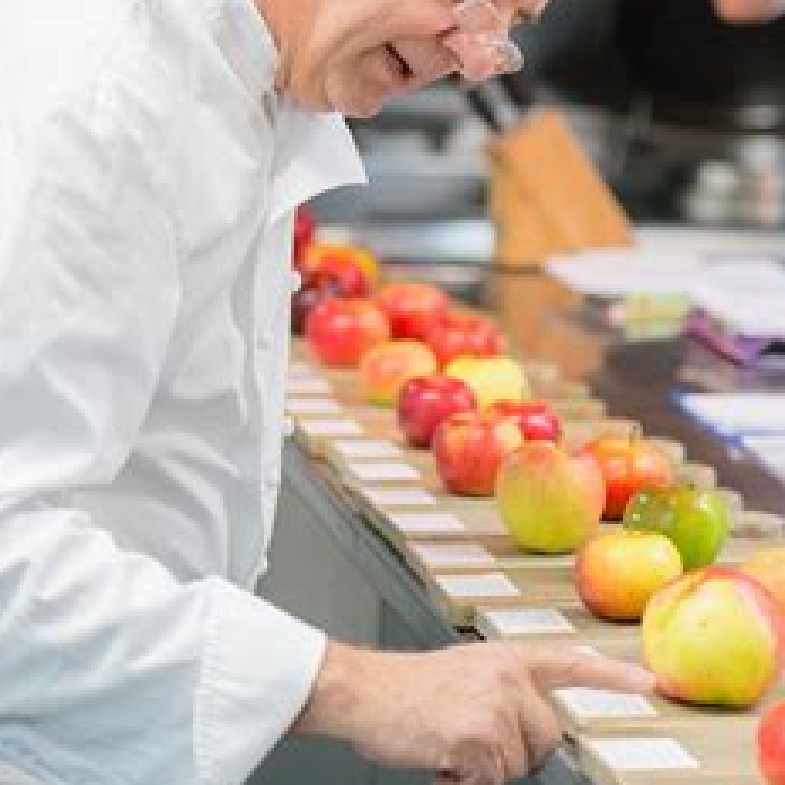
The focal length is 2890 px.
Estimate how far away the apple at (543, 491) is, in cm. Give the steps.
Edges: (551, 442), (551, 554)
Actual span: about 9.7 cm
Apparent span = 554 - 442 = 112 px
Distance = focal length * actual span / apparent span = 2890 * 9.7 / 112 = 250.3 cm
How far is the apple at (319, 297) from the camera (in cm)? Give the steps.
Edges: (290, 325), (361, 277)
Actual span: about 11.5 cm
Apparent span = sqrt((361 - 290)^2 + (325 - 277)^2) = 86 px
Distance = focal length * actual span / apparent span = 2890 * 11.5 / 86 = 386.5 cm
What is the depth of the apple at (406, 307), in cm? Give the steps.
Edges: (372, 298), (450, 298)
Actual span: about 10.0 cm
Apparent span = 450 - 372 = 78 px
Distance = focal length * actual span / apparent span = 2890 * 10.0 / 78 = 370.5 cm
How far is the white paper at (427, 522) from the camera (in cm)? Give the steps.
Edges: (391, 524), (465, 524)
Actual span: about 6.7 cm
Apparent span = 465 - 391 = 74 px
Distance = focal length * actual span / apparent span = 2890 * 6.7 / 74 = 261.7 cm
